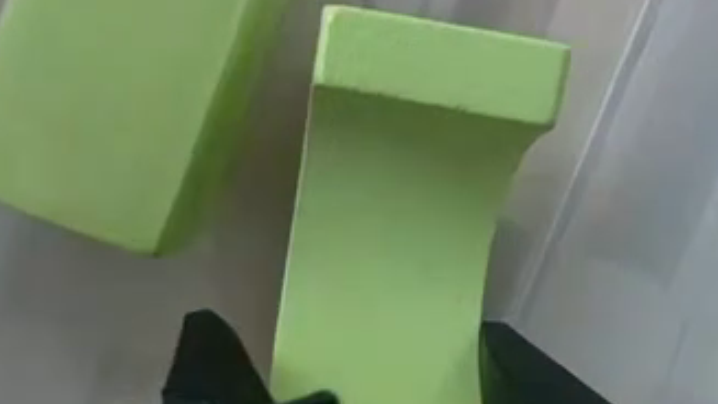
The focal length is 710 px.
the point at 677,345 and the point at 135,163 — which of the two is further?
the point at 677,345

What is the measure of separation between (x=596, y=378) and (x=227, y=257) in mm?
74

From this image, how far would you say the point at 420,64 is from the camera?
0.09 m

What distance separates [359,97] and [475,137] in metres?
0.02

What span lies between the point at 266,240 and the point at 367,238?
33 mm

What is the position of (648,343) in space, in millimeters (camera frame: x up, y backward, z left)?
(-27, -134, -56)

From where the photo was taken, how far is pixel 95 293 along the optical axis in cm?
12.3

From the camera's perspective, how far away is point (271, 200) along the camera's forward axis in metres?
0.13

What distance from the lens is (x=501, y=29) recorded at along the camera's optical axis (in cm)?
12.9

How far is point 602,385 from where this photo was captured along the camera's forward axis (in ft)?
0.44

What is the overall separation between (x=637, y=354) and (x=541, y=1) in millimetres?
69

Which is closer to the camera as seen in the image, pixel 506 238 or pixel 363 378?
pixel 363 378

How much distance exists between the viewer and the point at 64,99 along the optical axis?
0.09 metres

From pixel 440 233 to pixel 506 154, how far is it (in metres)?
0.01

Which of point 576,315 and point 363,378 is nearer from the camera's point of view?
point 363,378

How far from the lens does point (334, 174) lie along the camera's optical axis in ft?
0.32

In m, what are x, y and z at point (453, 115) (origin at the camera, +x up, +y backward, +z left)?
(0.011, -0.090, -0.012)

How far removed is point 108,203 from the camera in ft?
0.30

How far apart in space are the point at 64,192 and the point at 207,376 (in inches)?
1.19

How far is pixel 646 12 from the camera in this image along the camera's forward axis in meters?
0.13

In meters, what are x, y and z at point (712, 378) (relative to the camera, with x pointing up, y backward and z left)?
(-0.035, -0.135, -0.070)
